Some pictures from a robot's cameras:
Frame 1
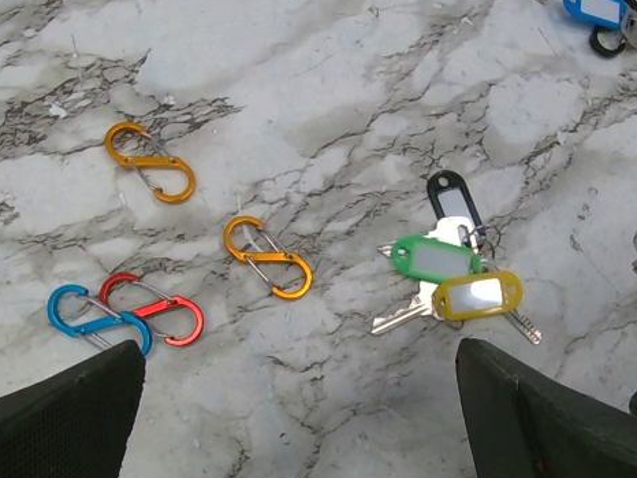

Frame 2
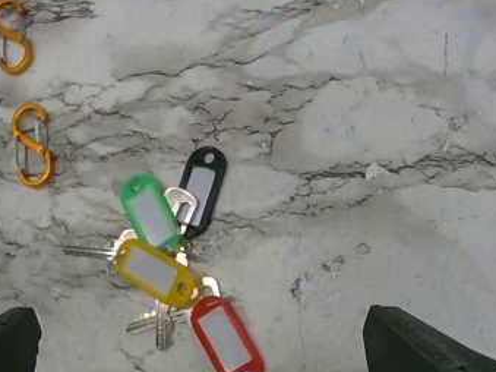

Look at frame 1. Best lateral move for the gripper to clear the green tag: left.
